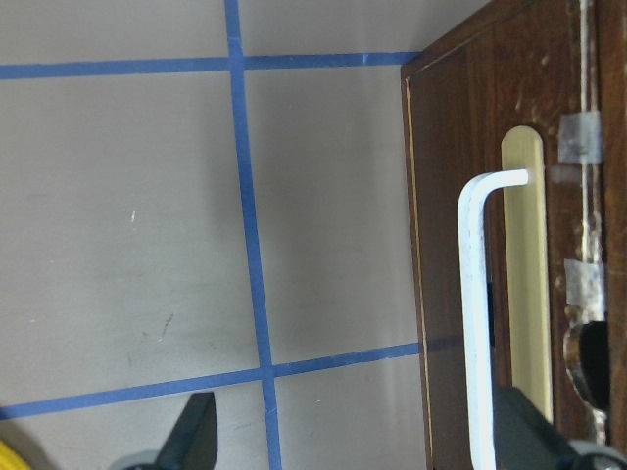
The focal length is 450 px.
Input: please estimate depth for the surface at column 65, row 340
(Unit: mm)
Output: 333 millimeters.
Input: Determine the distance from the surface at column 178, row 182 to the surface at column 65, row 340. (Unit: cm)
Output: 14.3 centimeters.
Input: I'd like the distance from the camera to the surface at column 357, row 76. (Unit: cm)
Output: 35.7 centimeters.
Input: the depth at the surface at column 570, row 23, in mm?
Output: 184 millimeters.
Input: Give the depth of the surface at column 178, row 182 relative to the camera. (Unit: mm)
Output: 338 millimeters.
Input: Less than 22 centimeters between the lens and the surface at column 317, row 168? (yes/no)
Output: No.
